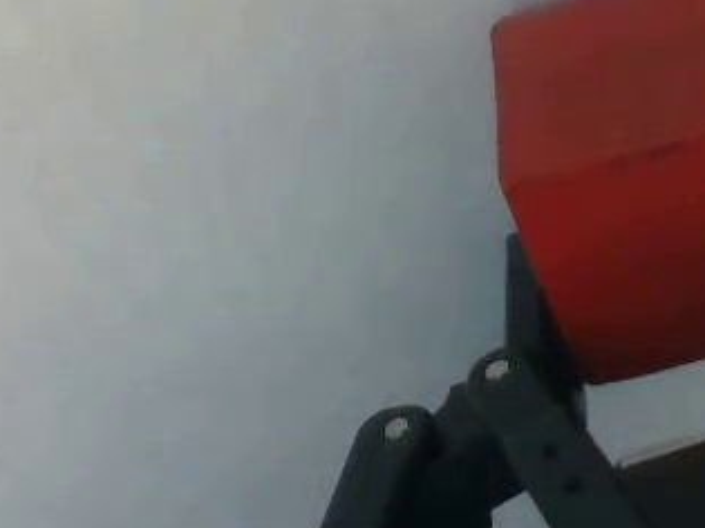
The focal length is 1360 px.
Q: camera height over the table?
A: Around 23.7 cm
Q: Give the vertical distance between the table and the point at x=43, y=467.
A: Around 0.0 cm
